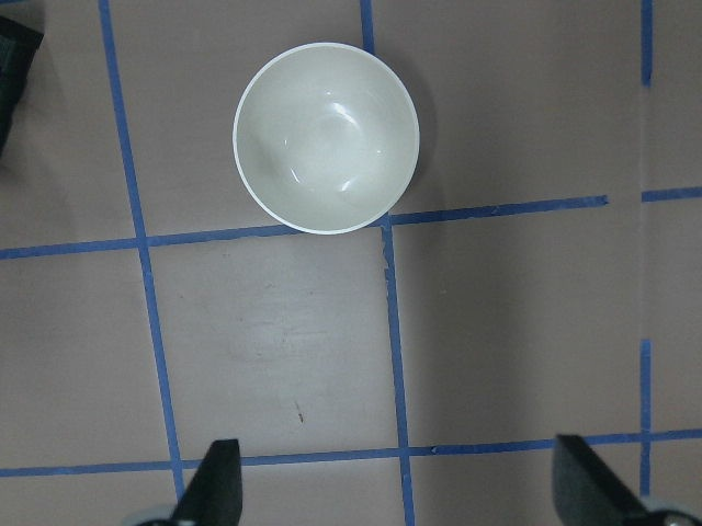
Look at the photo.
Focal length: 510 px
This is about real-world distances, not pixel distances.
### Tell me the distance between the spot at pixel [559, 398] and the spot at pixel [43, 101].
Around 58.2 centimeters.

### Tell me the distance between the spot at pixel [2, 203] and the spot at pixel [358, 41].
Around 38.4 centimeters.

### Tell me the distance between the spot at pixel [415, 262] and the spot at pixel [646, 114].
Around 24.7 centimeters.

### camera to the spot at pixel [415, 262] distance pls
Maybe 49.3 centimeters.

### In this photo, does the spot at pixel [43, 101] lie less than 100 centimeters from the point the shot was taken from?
Yes

